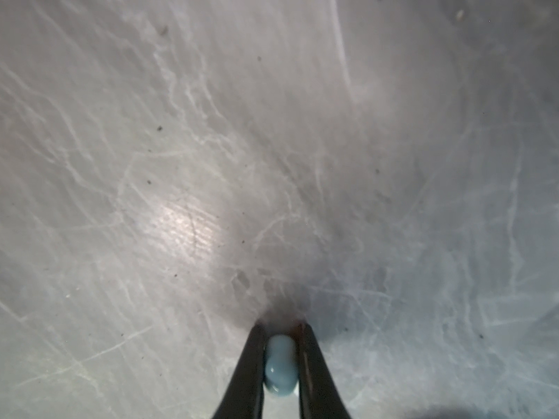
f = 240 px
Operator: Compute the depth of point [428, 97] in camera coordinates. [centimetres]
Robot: Roughly 6.5 centimetres.
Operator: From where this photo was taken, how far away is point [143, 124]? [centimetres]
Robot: 6.8 centimetres.
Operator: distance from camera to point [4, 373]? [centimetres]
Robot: About 10.7 centimetres.
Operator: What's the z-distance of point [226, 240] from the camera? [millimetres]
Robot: Roughly 82 millimetres.
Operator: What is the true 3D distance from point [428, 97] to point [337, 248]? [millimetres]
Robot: I get 51 millimetres.
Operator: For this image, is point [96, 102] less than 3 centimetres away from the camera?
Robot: Nope
